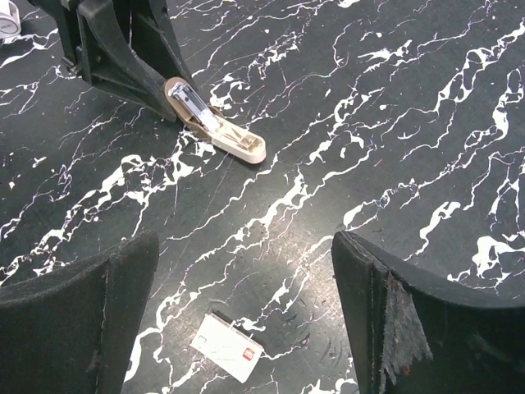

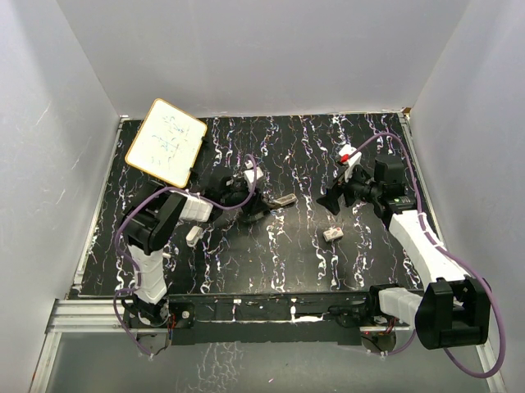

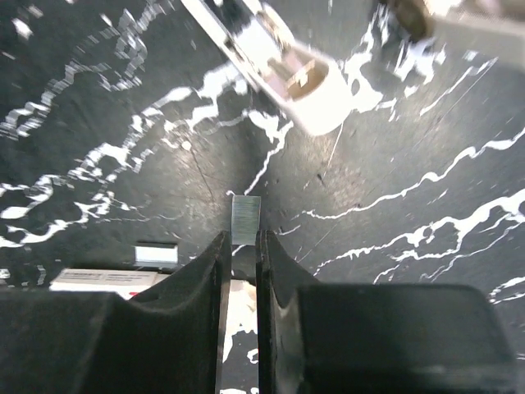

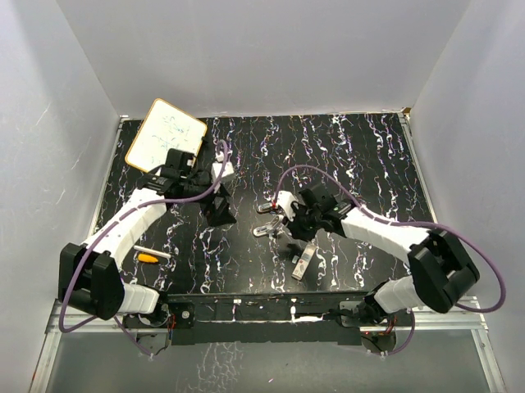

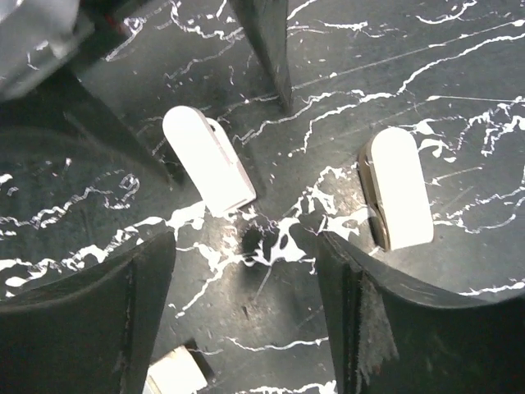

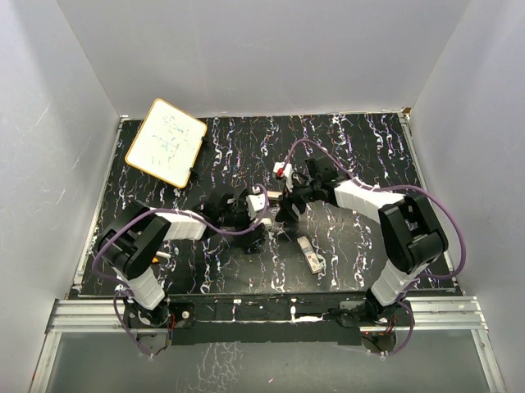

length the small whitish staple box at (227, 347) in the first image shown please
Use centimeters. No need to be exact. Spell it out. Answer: Six centimetres
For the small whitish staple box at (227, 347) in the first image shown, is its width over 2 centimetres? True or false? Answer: True
